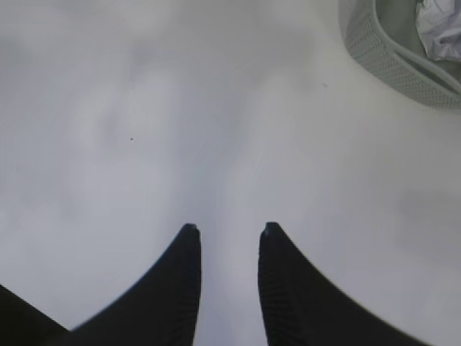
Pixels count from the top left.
The gripper is lined up with the paper at <439, 25> once it moves 20.2 cm to the right and 4.9 cm up.
The horizontal offset in the image from the tool tip to the basket at <392, 54> is 12.8 cm to the right.
Looking down the gripper's axis, the fingertips are behind the basket at <392, 54> by 17.7 cm.
In the gripper's camera frame, the direction toward the basket at <392, 54> is up.
Ignoring sideways offset, the paper at <439, 25> is ahead of the fingertips along the gripper's axis by 24.9 cm.
